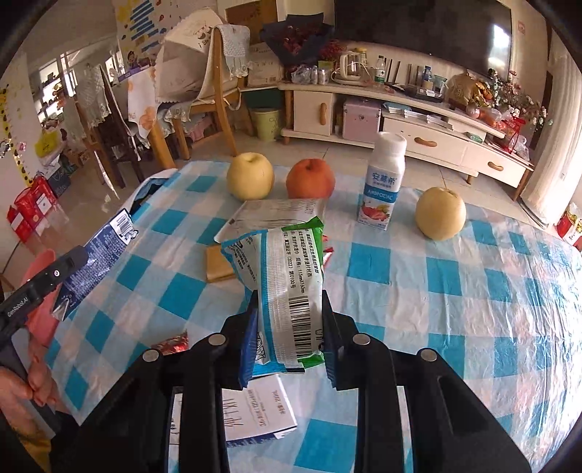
(1) In this photo, does point (298, 95) lie less than 63 cm from the point the shot was taken from? Return a boolean.
Solution: false
(2) How far is point (297, 306) from me, looking through this camera? Measure in cm. No need to be exact.
Solution: 11 cm
(3) Distance, point (195, 169) to point (105, 185)? Measure in cm. No need to be exact.
Solution: 182 cm
